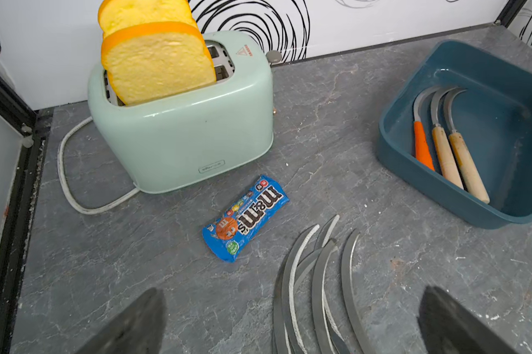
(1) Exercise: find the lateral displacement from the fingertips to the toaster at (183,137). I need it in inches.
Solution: Left 5.3 in.
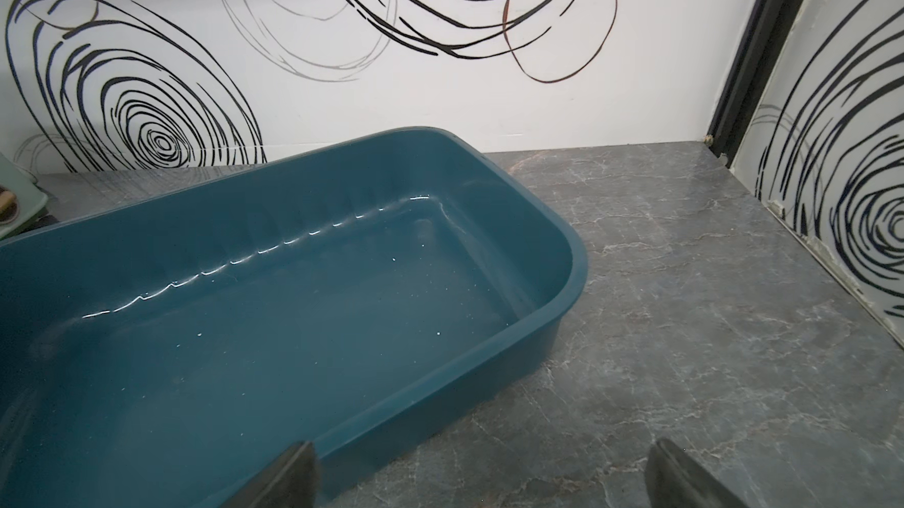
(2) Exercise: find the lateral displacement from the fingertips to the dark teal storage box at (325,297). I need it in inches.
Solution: Left 4.8 in.
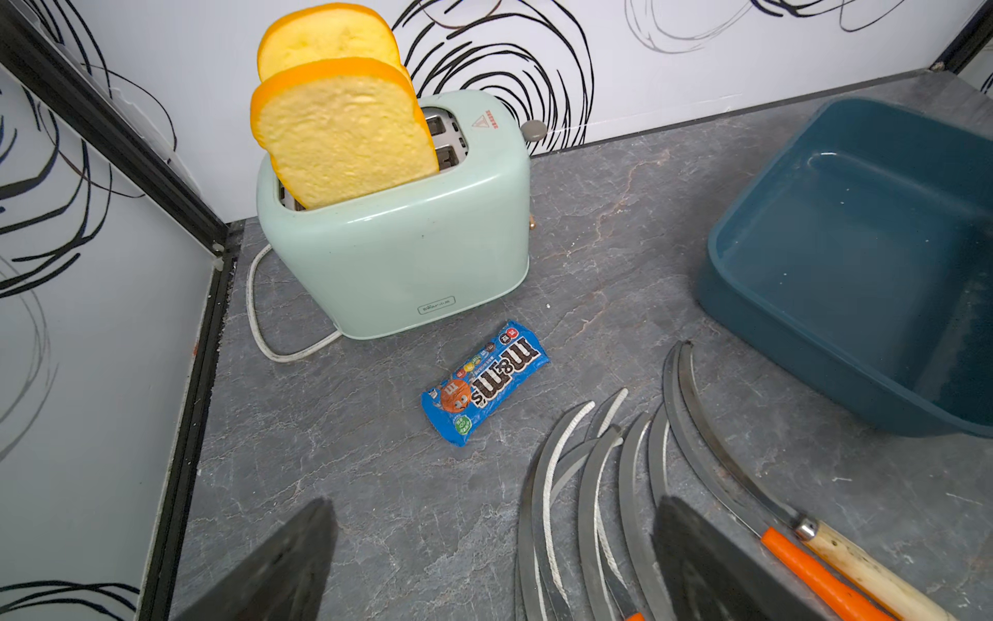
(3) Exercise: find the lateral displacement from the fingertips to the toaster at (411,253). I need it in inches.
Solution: Left 2.6 in.
